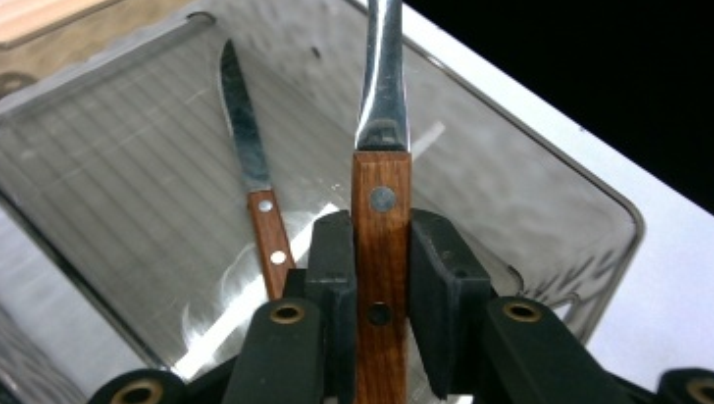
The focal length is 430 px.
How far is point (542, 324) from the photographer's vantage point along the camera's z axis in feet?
0.219

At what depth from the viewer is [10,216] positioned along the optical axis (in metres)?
0.187

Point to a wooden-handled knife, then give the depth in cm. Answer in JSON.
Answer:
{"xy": [255, 167], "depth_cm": 22.0}

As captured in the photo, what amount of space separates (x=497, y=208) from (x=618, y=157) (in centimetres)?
13.4

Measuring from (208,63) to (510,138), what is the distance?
7.01 inches

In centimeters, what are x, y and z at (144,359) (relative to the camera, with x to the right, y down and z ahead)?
(-8.8, 6.5, 16.9)

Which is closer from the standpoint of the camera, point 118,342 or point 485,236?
point 118,342

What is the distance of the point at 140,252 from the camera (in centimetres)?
19.1

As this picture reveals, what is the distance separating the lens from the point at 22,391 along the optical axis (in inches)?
4.10

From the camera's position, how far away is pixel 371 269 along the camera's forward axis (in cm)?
9.2

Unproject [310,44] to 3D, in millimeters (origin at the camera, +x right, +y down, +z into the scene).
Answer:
(-25, -84, 228)

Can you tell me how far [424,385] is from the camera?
18.9 cm

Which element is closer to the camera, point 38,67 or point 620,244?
point 620,244

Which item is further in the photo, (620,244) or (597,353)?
(597,353)

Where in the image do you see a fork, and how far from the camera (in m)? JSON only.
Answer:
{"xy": [381, 191], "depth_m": 0.091}

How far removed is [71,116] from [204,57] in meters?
0.080

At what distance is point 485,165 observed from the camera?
0.652ft

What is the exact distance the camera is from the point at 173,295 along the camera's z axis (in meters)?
0.184

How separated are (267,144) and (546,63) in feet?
1.512
